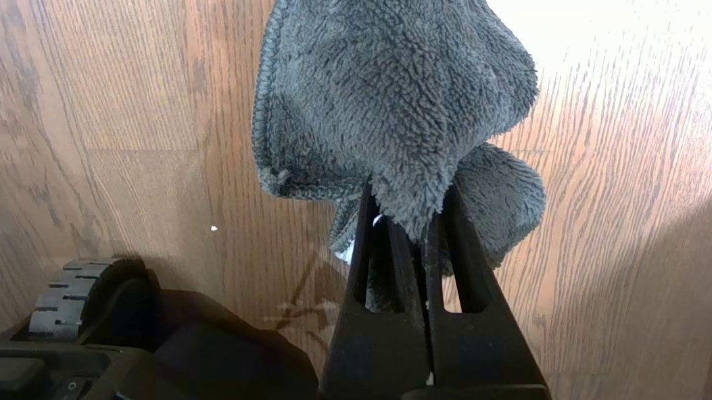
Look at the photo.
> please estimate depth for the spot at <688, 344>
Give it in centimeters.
54.9 centimeters.
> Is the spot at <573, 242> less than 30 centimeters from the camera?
No.
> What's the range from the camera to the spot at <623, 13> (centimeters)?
38.9 centimeters.
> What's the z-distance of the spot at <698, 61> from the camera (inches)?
15.9 inches.
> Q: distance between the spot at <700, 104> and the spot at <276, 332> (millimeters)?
546 millimeters.
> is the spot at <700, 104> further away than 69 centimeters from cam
No.
